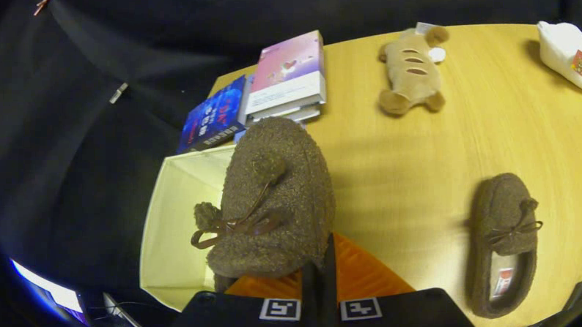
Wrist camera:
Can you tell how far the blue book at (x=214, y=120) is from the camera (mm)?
About 555 mm from the camera.

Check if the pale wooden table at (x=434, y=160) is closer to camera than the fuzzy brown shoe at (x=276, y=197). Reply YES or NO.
NO

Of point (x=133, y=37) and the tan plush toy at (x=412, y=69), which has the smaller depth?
The closer one is the tan plush toy at (x=412, y=69).

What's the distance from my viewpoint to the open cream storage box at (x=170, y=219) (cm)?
37.5 cm from the camera.

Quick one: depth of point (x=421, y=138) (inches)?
Close to 14.3 in.

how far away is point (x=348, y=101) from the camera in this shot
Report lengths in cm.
The depth is 48.0 cm.

